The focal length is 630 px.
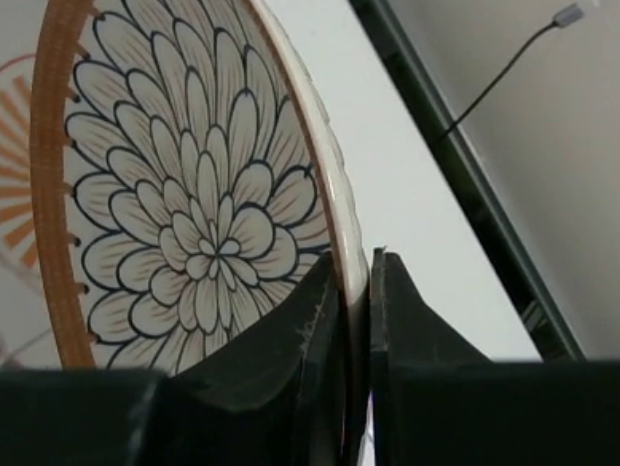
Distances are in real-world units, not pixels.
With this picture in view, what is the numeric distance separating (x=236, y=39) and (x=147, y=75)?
0.126 ft

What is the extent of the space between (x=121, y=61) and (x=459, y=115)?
0.76 m

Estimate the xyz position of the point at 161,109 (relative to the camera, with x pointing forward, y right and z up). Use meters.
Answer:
(0.188, -0.043, 0.037)

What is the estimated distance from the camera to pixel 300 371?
8.0 cm

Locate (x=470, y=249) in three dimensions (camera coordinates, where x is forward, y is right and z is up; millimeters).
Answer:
(682, 179, -19)

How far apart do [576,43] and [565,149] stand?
14.3cm

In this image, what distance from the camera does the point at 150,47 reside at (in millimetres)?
182

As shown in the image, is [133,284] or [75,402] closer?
[75,402]

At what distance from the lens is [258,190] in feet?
0.57

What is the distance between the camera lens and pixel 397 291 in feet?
0.37

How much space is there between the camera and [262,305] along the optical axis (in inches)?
7.29

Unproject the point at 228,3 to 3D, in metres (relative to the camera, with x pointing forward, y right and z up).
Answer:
(0.157, -0.020, 0.058)

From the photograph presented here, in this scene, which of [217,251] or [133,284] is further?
[133,284]

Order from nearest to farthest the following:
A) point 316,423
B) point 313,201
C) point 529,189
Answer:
point 316,423
point 313,201
point 529,189

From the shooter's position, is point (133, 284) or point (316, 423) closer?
point (316, 423)

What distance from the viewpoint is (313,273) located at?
0.13 meters

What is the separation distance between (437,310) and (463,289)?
0.05 meters

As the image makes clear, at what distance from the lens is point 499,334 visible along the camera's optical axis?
660 millimetres

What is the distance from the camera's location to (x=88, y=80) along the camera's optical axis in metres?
0.20

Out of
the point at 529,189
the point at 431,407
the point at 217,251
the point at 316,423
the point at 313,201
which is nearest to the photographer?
the point at 431,407

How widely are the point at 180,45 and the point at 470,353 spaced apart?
0.13 m

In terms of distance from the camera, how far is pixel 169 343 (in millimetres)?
211

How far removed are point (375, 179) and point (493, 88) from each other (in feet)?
1.13
